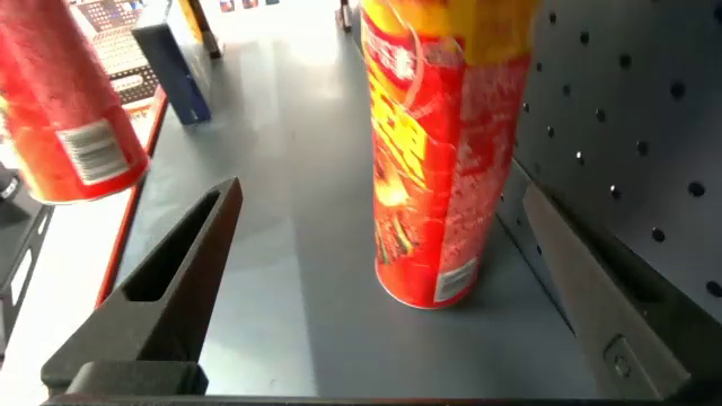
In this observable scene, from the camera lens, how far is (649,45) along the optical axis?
0.13 metres

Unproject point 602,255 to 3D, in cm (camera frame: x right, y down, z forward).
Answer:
(6.1, 1.3, 9.2)

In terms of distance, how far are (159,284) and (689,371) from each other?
10.5 centimetres

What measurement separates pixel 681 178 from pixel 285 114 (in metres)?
0.34

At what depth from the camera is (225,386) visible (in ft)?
0.72

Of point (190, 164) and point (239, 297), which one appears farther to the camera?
point (190, 164)

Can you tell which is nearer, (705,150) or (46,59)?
(705,150)

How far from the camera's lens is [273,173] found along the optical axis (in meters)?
0.33

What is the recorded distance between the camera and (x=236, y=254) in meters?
0.27

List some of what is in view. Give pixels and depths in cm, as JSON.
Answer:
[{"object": "held can", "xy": [68, 113], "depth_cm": 22.1}]

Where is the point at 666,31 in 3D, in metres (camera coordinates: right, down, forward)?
(0.099, -0.056, 0.119)

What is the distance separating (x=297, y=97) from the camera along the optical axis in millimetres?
418

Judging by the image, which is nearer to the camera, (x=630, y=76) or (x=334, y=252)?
(x=630, y=76)

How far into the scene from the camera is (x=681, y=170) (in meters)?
0.12

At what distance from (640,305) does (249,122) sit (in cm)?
37.6

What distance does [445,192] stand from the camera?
6.00 inches

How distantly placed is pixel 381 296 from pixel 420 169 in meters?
0.13

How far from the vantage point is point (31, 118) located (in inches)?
8.49
